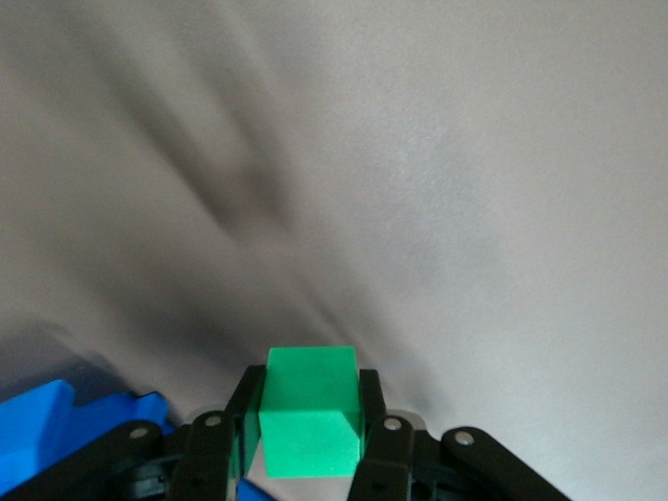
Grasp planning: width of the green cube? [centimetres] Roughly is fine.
3
